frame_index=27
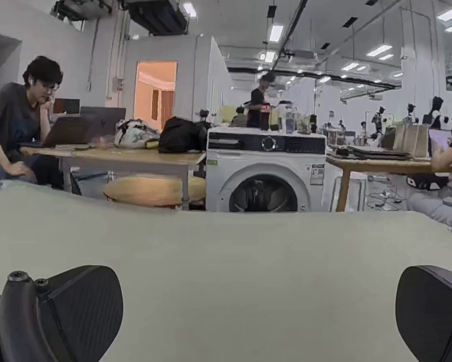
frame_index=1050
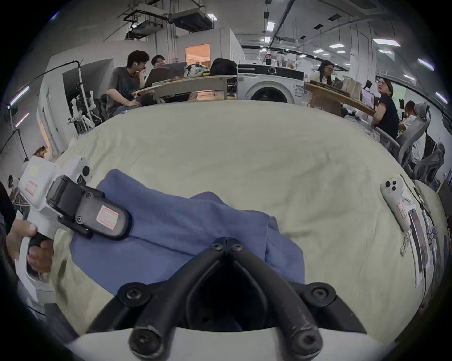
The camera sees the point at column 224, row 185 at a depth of 0.2 m.
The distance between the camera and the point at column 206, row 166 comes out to 0.2 m.
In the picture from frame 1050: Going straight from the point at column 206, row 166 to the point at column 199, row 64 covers 1.2 m.
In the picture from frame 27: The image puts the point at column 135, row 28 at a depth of 5.6 m.
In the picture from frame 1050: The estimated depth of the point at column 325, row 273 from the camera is 0.1 m.
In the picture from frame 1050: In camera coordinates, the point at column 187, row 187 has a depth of 0.2 m.
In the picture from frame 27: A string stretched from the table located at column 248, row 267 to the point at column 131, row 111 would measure 6.2 m.
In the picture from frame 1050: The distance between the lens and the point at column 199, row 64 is 0.9 m.
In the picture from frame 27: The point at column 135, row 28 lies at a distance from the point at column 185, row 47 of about 1.7 m.
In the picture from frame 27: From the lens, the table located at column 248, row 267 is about 0.5 m away.
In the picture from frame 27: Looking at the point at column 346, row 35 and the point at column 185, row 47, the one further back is the point at column 346, row 35.
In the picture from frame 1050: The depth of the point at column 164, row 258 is 0.1 m.
